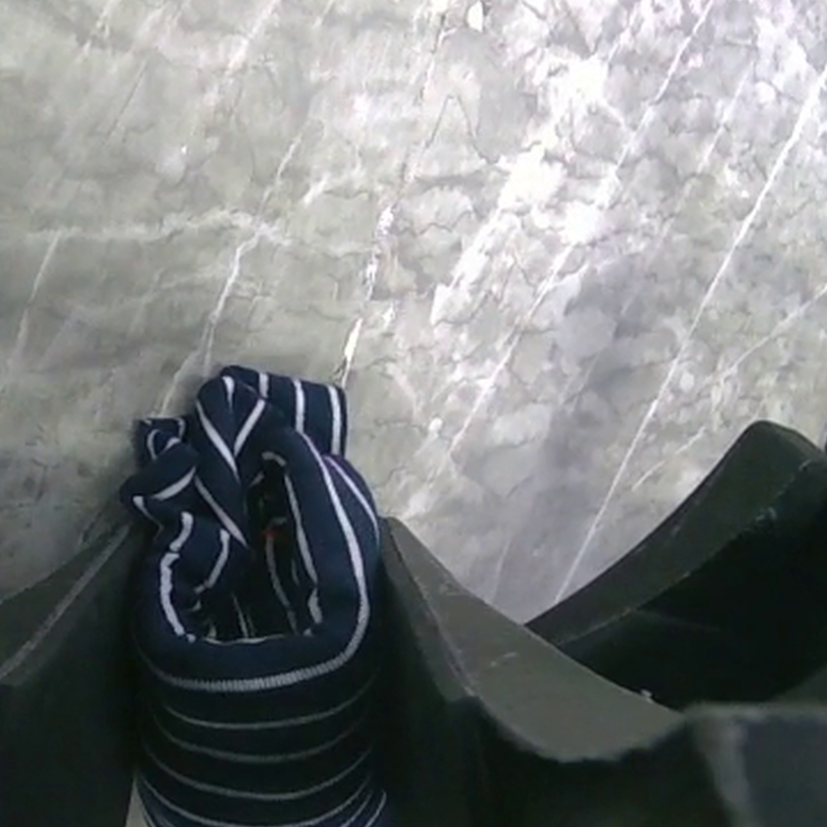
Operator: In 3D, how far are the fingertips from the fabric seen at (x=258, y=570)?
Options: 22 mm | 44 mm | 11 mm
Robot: 11 mm
